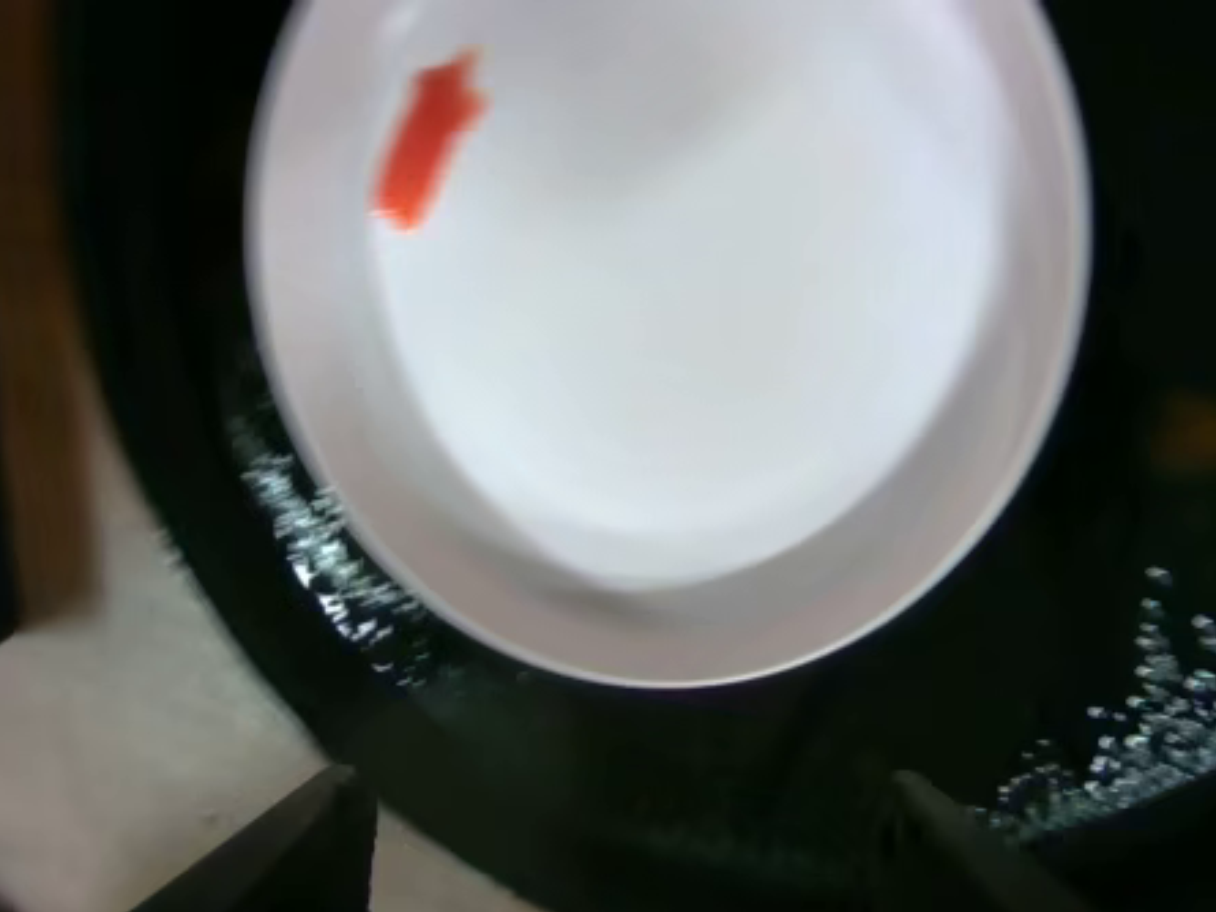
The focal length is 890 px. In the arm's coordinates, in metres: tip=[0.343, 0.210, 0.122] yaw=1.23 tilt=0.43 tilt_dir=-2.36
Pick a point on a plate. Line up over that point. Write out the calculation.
Plate: at (681, 359)
Where the gripper would land: (825, 520)
Gap right in the image ≈ -0.036 m
Gap up in the image ≈ 0.035 m
Image right, in the arm's axes = (cos(yaw), sin(yaw)) = (cos(1.23), sin(1.23)) = (0.334, 0.942)
Image up, in the arm's axes = (-sin(yaw), cos(yaw)) = (-0.942, 0.334)
Move = gap right × image right + gap up × image up = -0.036 × (0.334, 0.942) + 0.035 × (-0.942, 0.334) = (-0.045, -0.022) m
New position = tip + move = (0.343, 0.210) + (-0.045, -0.022) = (0.298, 0.188) m
Distance to move = √((-0.045)² + (-0.022)²) = 0.050 m
Lined up before moving (within 0.02 m)? 0.050 ≥ 0.02, so no
